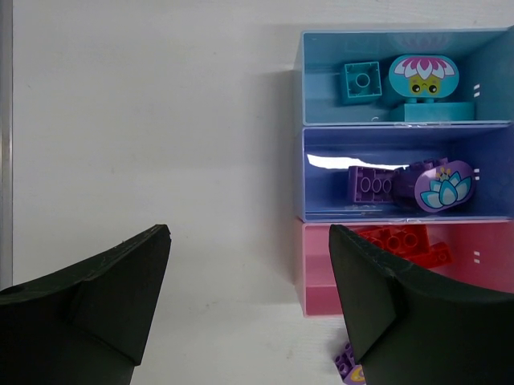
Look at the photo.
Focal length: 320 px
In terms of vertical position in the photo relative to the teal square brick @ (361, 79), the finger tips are further down.
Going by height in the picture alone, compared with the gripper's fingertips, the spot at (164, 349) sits lower.
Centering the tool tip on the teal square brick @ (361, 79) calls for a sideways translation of 10 centimeters right.
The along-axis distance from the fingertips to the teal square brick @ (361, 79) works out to 19 centimeters.
